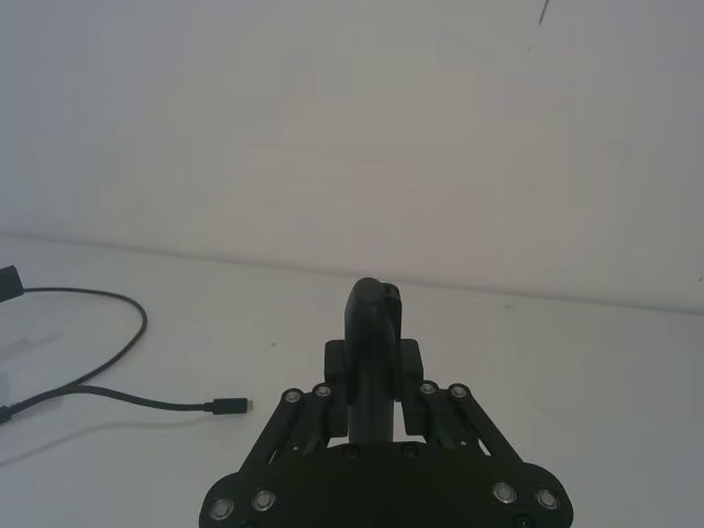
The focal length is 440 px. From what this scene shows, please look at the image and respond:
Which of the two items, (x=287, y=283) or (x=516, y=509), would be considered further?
(x=287, y=283)

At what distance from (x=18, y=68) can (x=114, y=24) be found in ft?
0.480

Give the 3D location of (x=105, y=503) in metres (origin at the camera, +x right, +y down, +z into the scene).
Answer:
(-0.157, 0.152, 0.272)

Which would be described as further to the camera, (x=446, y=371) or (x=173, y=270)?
(x=173, y=270)

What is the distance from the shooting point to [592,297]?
517 mm

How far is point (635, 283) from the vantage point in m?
0.501

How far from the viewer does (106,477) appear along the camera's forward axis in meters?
0.287

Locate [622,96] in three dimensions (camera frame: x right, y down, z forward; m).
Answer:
(0.263, -0.163, 0.420)

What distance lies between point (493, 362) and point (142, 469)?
300 mm

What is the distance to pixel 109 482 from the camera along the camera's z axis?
0.285 m

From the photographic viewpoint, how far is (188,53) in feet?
1.542

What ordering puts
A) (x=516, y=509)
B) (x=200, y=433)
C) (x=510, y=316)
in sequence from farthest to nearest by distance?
(x=510, y=316), (x=200, y=433), (x=516, y=509)

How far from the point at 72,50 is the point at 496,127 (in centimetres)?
48.3

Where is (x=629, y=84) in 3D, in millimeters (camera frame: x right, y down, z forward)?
(267, -173, 414)

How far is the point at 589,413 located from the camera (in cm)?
34.8

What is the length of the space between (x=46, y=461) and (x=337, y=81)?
16.33 inches

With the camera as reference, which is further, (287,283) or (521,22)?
(287,283)

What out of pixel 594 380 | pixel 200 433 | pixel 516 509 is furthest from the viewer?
pixel 594 380

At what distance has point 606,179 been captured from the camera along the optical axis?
17.97 inches

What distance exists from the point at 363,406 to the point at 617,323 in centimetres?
42.4

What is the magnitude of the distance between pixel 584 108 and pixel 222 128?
38.9cm

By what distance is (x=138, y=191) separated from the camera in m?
0.560

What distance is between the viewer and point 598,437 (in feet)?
1.071
